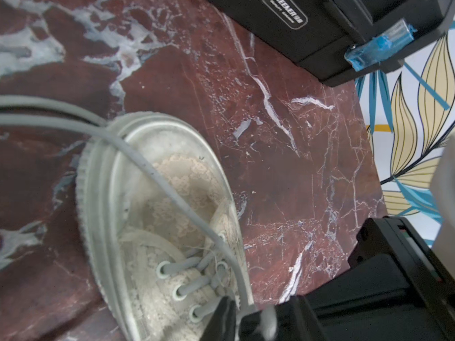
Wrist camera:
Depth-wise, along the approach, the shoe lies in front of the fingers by 3 centimetres.
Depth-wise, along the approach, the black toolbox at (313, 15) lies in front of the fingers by 23 centimetres.
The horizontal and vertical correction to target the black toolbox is 6 centimetres right and 12 centimetres up.
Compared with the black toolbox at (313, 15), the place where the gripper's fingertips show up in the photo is lower.
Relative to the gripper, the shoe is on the left.
